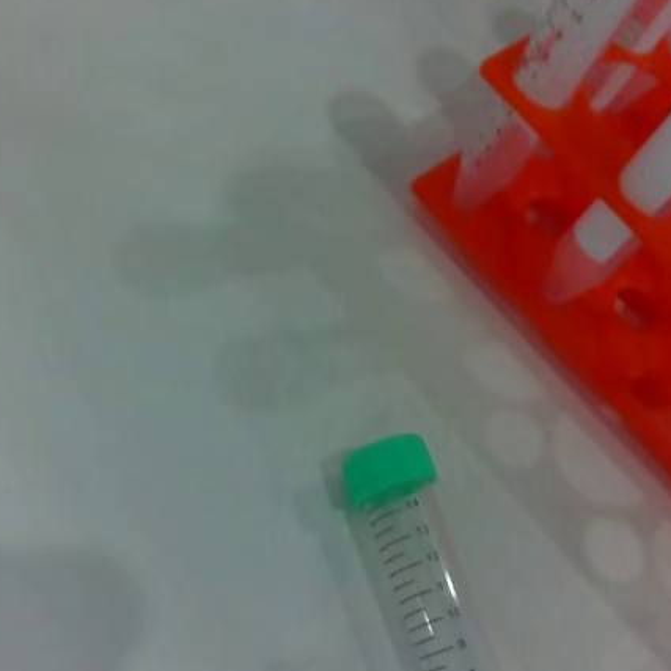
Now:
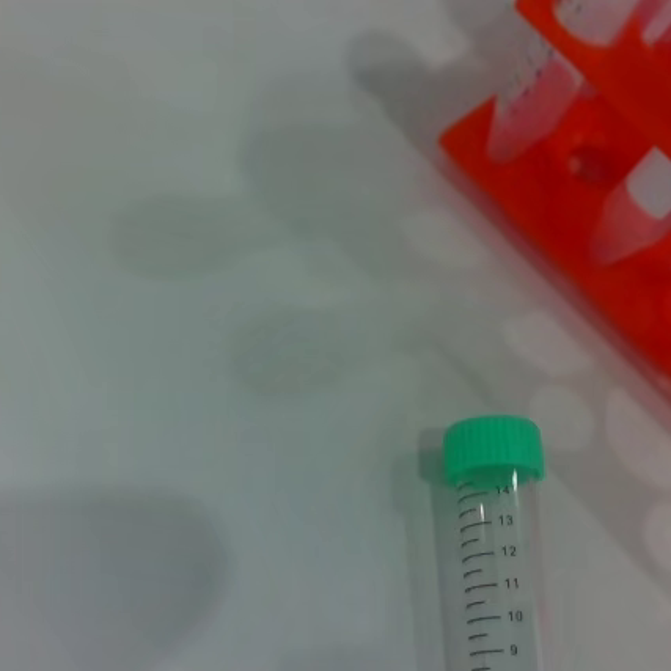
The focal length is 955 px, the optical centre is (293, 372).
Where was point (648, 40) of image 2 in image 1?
[596, 106]
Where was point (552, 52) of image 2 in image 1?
[511, 113]
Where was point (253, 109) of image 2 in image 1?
[243, 153]
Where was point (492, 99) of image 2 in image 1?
[458, 153]
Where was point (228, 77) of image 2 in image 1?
[221, 124]
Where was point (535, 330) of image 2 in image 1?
[492, 360]
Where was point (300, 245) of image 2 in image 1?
[283, 276]
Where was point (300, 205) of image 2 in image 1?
[284, 239]
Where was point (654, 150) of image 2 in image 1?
[598, 201]
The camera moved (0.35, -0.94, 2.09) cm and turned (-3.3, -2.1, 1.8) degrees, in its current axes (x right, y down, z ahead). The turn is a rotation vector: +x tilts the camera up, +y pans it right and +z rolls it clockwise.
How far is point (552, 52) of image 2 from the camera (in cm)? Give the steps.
Same point in image 1: (511, 113)
Lens distortion: small
With the camera's turn undone = (511, 113) rotated by (3.3, 2.1, -1.8) degrees = (543, 43)
Parallax in x = 543 - 552 = -9 px, too small to triangulate
Estimated depth ≈ 20.2 cm
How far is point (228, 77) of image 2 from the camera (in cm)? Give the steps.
Same point in image 1: (221, 124)
Lens distortion: small
With the camera's turn undone = (221, 124) rotated by (3.3, 2.1, -1.8) degrees = (246, 67)
Parallax in x = 246 - 228 = 18 px
Pixels from centre = 246 - 293 = -47 px
Depth = (focal length · move right - pixels from centre · move ahead) / parallax = (955 · 0.35 - (-47) · 2.09) / 18 = (334.25 - (-98.23)) / 18 = 432.48 / 18 = 24.0 cm
